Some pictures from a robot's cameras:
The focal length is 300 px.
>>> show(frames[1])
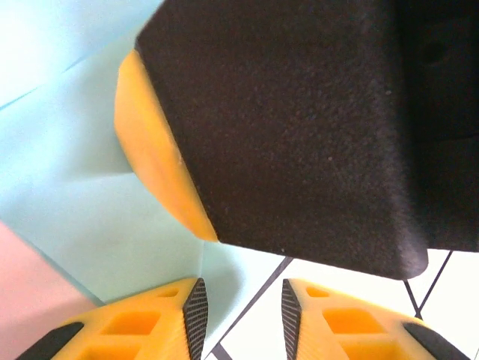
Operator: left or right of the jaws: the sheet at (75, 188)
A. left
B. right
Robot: A
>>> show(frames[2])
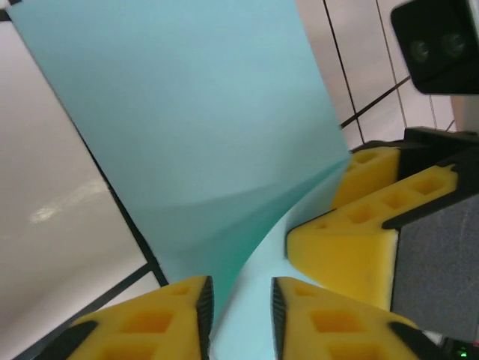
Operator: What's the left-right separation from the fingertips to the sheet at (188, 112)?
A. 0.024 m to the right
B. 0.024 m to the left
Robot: B
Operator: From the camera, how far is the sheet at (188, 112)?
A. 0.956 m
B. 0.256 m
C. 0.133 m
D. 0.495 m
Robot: C
